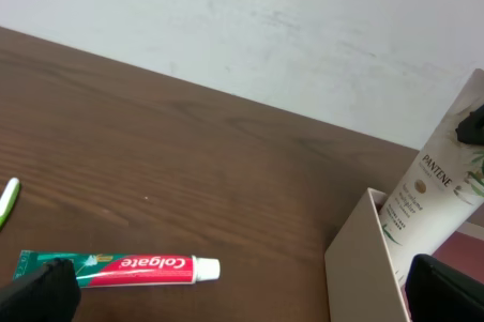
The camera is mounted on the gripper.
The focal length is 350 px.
How far should the end effector advance along its axis to be level with the Pantene tube located at x=458, y=171?
(1) 0.060 meters
(2) 0.131 meters
(3) 0.027 meters
(4) 0.012 meters
Answer: (2) 0.131 meters
Work out how far left or right the Pantene tube located at x=458, y=171 is from the claw.
(1) 0.151 meters to the left
(2) 0.151 meters to the right
Answer: (2) 0.151 meters to the right
